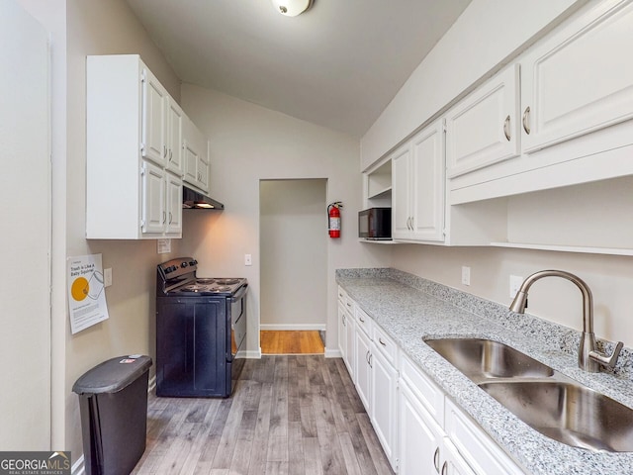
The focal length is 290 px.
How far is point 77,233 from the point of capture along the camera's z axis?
5.52ft

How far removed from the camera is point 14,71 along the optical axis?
1382 mm

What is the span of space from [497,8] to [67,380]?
2778mm

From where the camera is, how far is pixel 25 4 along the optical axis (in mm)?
1562

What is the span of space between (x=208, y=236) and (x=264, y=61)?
189cm

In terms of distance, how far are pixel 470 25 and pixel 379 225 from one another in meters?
1.60

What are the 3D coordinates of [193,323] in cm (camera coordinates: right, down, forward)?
(-108, 75, 254)

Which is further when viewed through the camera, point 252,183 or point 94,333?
point 252,183

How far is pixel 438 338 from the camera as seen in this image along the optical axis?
1.49m

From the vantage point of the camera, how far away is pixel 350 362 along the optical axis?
106 inches

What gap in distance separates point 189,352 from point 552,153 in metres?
2.78

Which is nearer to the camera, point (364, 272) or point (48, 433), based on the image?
point (48, 433)

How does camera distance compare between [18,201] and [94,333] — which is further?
[94,333]

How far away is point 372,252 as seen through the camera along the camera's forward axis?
11.2 feet

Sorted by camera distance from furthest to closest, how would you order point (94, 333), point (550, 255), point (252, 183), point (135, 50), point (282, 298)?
point (282, 298) → point (252, 183) → point (135, 50) → point (94, 333) → point (550, 255)

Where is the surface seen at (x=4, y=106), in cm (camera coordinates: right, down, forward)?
(-144, -61, 134)

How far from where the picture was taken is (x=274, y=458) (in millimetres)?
1836

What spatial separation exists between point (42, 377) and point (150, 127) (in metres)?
1.53

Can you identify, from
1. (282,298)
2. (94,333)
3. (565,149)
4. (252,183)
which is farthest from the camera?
(282,298)

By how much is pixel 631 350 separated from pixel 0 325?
8.45ft

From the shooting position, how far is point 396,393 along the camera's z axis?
60.7 inches

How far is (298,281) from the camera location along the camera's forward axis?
442cm

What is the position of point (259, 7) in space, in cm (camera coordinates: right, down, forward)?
(-36, -145, 182)
